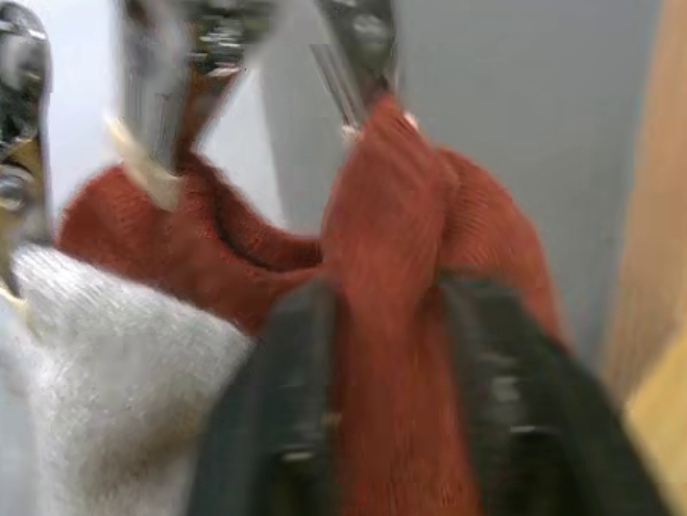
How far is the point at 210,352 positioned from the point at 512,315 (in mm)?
51

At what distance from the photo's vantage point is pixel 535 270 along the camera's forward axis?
115mm

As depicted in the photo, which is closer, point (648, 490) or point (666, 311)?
point (648, 490)

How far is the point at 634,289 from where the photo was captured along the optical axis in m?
0.368

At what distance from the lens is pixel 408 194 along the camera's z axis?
0.101 m

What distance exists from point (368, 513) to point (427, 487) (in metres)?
0.010

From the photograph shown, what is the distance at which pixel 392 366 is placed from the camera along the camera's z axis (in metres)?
0.098

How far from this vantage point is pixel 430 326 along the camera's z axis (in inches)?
3.93

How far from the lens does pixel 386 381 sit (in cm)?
9.8

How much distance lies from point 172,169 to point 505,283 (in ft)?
0.200

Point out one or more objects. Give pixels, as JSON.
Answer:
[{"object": "metal clip", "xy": [357, 35]}, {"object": "light grey sock", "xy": [116, 384]}]

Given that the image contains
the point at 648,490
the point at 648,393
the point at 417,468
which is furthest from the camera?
the point at 648,393

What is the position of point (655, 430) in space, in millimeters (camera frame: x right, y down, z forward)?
(158, 87, 299)

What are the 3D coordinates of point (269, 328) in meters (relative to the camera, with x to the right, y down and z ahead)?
(-0.011, 0.011, 0.090)

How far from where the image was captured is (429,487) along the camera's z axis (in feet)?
0.312

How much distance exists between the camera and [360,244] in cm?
10.1

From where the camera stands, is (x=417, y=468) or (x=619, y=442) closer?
(x=619, y=442)

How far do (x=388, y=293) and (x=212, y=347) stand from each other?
3.2cm
